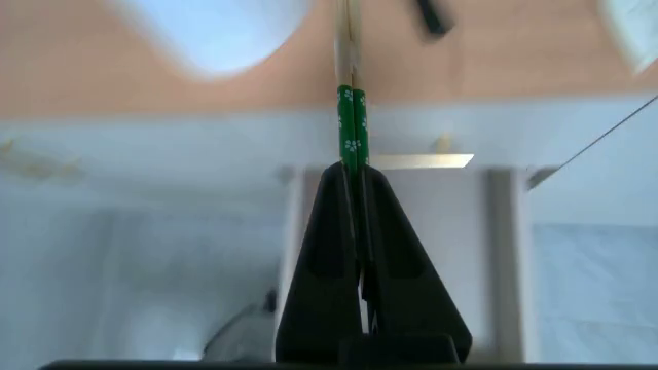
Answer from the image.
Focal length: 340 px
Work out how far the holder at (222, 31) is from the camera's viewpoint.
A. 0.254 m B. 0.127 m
A. 0.254 m
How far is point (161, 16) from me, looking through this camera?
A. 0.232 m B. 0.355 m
A. 0.232 m
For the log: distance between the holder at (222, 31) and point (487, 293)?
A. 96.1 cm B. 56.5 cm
B. 56.5 cm
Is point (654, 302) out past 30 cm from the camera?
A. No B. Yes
B. Yes
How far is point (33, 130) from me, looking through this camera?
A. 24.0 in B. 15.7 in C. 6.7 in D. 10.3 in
B. 15.7 in
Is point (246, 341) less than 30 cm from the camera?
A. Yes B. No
B. No
